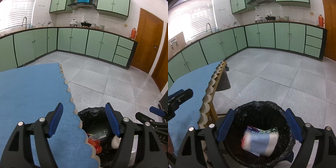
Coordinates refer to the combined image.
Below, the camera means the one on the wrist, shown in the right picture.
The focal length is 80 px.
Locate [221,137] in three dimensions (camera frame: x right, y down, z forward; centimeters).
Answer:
(-3.3, 5.3, 6.3)

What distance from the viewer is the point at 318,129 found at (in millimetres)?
53

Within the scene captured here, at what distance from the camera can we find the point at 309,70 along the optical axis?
3.405 feet

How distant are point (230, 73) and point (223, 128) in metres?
1.335

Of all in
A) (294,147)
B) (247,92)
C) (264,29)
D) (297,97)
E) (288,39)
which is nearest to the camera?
(294,147)

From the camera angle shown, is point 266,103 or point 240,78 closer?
point 266,103

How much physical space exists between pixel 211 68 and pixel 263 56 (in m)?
1.470

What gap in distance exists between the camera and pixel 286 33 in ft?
4.515

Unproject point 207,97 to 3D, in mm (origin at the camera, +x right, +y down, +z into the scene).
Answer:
(-143, 41, 223)

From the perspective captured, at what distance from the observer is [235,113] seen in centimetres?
39.6

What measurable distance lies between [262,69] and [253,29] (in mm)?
1437

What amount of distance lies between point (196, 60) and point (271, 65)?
150.0cm

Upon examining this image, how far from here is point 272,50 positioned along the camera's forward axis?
182.9cm

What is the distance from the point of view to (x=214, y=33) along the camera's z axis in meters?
1.361

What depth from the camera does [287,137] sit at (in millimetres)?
262

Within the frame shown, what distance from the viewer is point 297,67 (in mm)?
1131

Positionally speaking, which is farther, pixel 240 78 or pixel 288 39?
pixel 288 39
